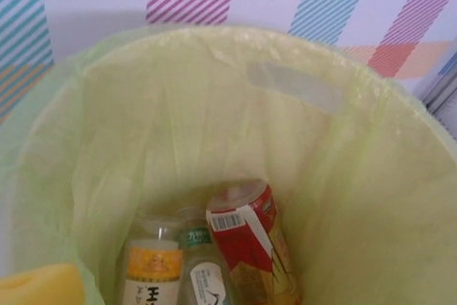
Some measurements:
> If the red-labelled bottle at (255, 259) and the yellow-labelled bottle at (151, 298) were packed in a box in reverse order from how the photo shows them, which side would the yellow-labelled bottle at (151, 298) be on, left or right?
Right
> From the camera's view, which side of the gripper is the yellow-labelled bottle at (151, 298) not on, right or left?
Right
